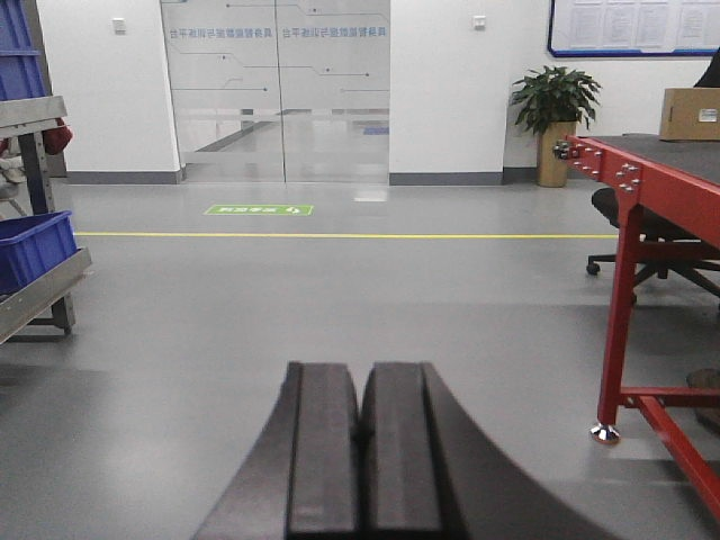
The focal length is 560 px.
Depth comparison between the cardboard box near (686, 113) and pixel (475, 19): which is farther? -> pixel (475, 19)
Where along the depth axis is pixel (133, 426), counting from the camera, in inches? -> about 64.5 inches
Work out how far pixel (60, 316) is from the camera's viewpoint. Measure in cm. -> about 215.9 centimeters
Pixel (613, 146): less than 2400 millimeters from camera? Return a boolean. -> true
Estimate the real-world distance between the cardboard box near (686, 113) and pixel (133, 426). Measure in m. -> about 1.886 meters
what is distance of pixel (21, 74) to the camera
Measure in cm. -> about 173.6 centimeters
